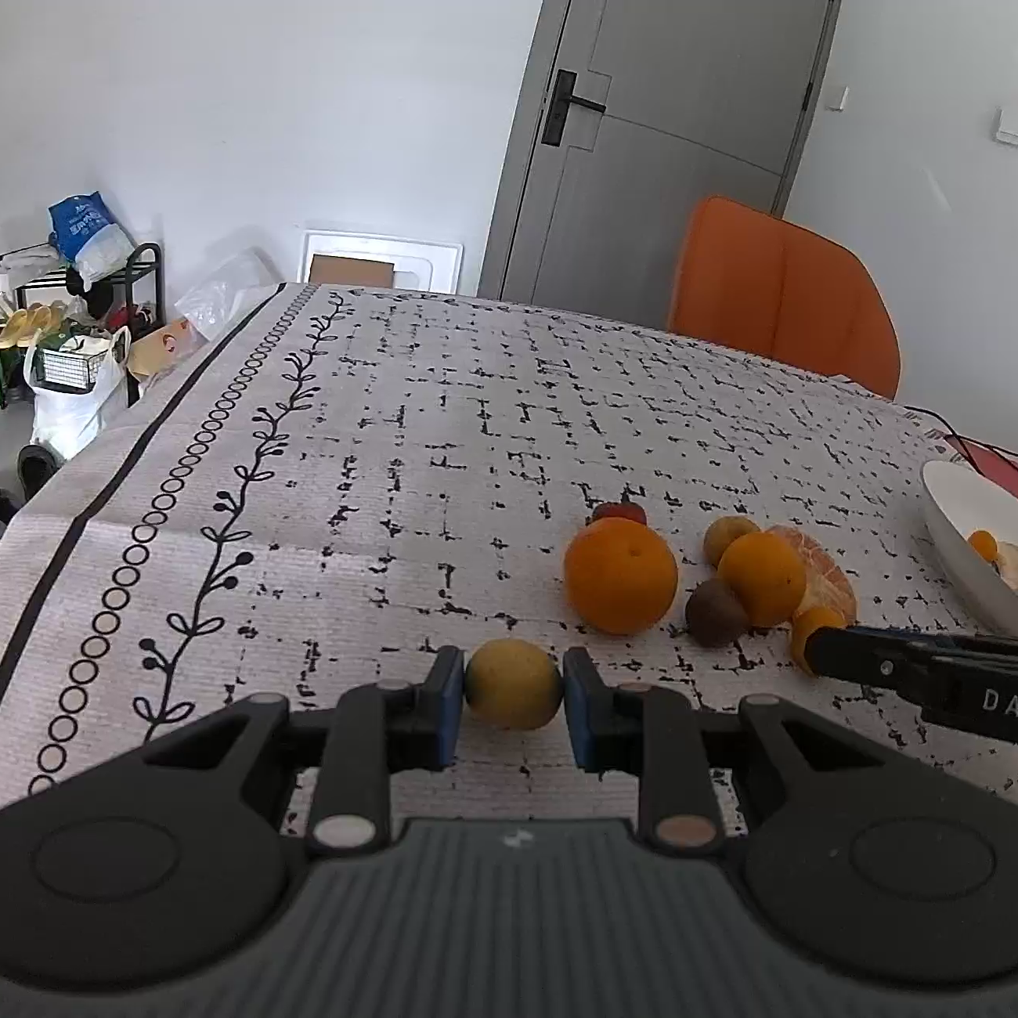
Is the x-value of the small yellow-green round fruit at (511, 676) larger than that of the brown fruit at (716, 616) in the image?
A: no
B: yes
A: no
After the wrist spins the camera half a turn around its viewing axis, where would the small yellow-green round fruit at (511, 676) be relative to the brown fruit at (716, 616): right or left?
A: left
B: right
B: right
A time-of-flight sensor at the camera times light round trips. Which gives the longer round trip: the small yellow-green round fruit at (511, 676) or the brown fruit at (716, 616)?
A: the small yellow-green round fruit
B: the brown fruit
B: the brown fruit
